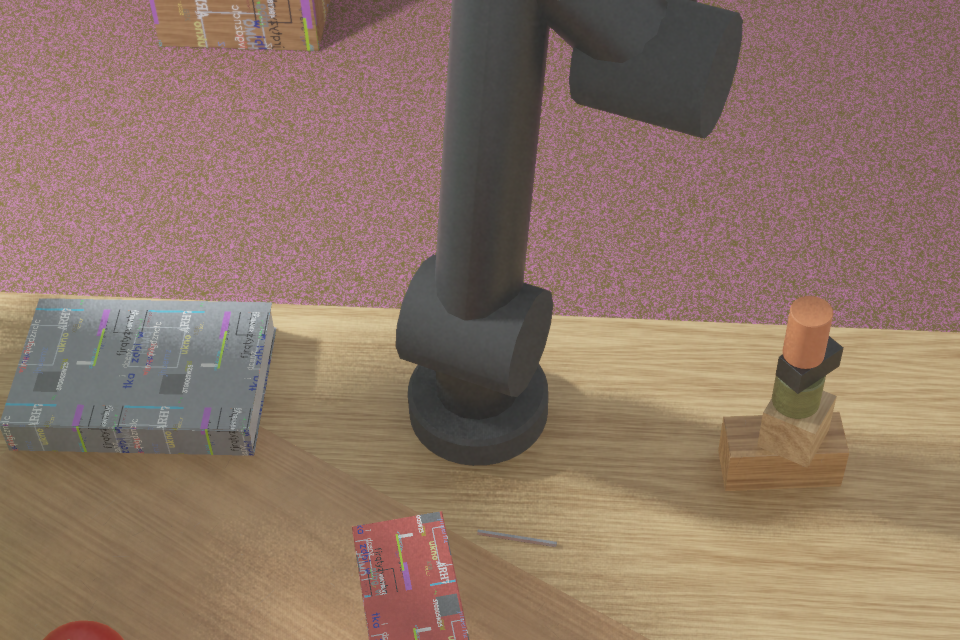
Q: Please give distance of the spot at pixel (238, 5) from the cylinder seen at (807, 332). (Unit: cm) A rough figure will do. Say it as you would aloud.
A: One hundred ninety-one centimetres.
Q: Estimate the true distance between the book seen at (141, 377) and the block seen at (796, 432). (Unit: cm) A rough figure will do. Say it as you would aloud.
A: Fifty-six centimetres.
Q: Estimate the distance from the camera to the block seen at (796, 432). (Unit: cm) A rough figure will do. Say it as you would aloud.
A: One hundred twenty-three centimetres.
Q: Which is more close to camera, the book seen at (141, 377) or the cylinder seen at (807, 332)?
A: The cylinder.
Q: Let me know the depth of the spot at pixel (341, 546). (Unit: cm) A rough figure will do. Say it as you would aloud.
A: One hundred twenty-seven centimetres.
Q: Camera distance of the spot at pixel (393, 567)? (Unit: cm) A rough figure will do. Say it as you would aloud.
A: One hundred one centimetres.
